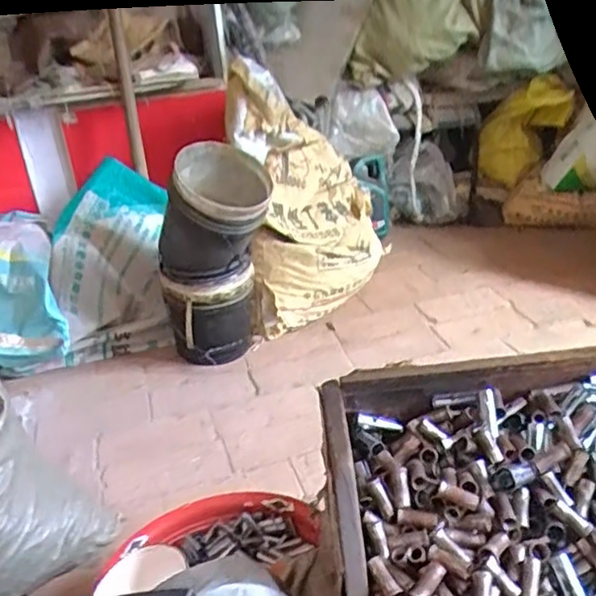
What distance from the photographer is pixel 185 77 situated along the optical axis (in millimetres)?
1795

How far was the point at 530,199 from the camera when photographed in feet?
7.009

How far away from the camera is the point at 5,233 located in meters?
1.455

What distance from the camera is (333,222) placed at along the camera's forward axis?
178.6cm

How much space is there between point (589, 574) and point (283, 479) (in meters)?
0.836

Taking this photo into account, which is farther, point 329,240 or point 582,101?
point 582,101

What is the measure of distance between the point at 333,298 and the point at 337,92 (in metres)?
0.822

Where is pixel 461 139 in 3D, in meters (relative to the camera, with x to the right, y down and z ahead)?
(0.598, -0.578, 2.247)

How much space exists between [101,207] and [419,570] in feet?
4.555

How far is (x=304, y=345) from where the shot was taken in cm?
157.4

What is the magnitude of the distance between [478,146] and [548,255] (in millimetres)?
490

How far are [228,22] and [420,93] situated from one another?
0.700m

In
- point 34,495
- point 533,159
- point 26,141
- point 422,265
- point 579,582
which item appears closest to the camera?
point 579,582

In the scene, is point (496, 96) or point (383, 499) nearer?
point (383, 499)

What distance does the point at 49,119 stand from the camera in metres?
1.624

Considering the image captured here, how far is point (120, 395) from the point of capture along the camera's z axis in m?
1.412

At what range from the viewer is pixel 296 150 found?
1.733m

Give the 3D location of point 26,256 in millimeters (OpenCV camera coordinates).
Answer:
(-621, -95, 1407)

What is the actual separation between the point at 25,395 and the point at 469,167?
68.18 inches

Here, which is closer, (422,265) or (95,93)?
(95,93)

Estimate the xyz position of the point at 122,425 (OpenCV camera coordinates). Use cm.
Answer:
(-37.8, 27.5, 132.8)

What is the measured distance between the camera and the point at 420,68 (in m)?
2.038

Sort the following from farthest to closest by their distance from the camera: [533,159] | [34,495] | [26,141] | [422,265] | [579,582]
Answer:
[533,159] → [422,265] → [26,141] → [34,495] → [579,582]
